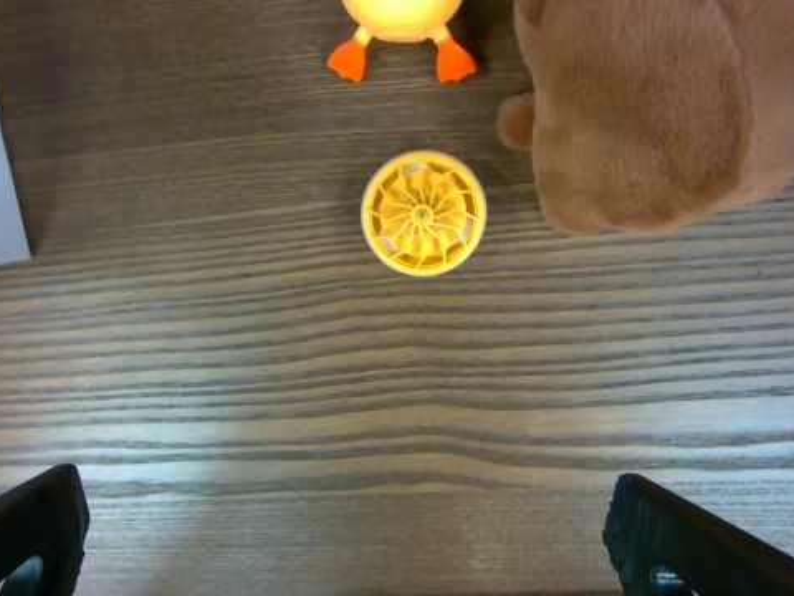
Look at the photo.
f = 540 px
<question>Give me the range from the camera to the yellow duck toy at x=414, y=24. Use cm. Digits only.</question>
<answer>19.9</answer>
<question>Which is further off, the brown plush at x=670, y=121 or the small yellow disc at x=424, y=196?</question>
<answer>small yellow disc</answer>
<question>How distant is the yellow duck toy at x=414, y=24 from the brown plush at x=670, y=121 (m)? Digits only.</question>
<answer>0.097</answer>
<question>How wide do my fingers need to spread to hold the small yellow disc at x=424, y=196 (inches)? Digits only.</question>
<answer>2.0</answer>
